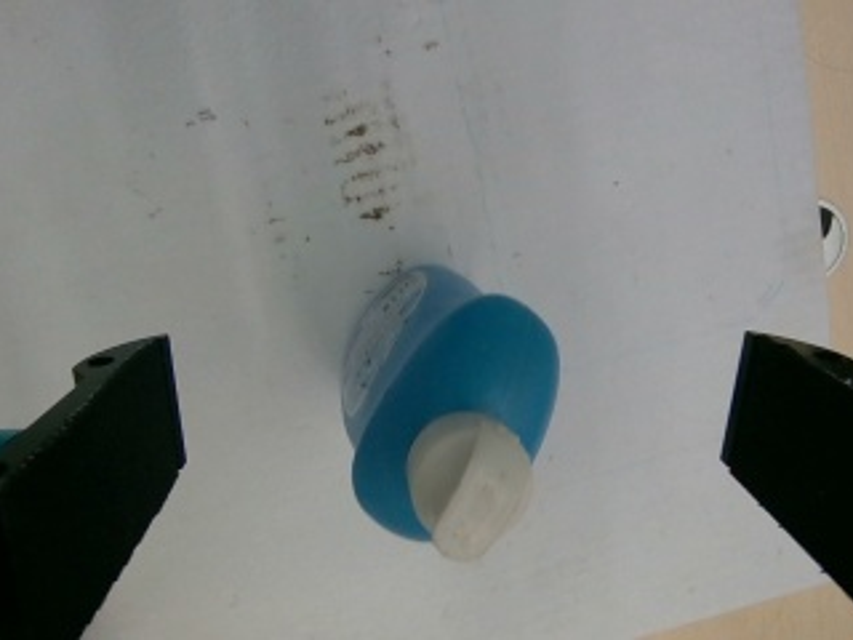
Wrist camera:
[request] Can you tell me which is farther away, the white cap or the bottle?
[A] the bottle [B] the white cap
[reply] A
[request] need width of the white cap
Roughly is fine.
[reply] 3 cm.
